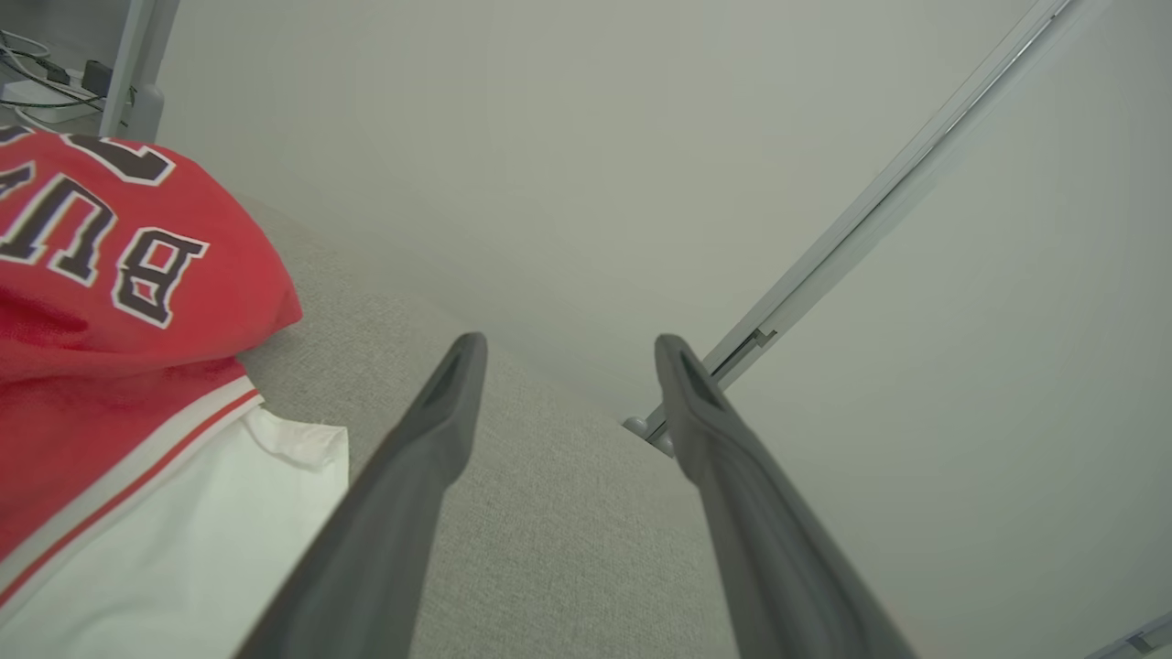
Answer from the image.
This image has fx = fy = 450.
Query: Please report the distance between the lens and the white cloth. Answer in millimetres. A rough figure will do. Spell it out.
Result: one hundred sixty-nine millimetres
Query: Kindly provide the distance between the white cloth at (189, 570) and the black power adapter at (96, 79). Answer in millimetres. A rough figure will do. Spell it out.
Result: one thousand three hundred five millimetres
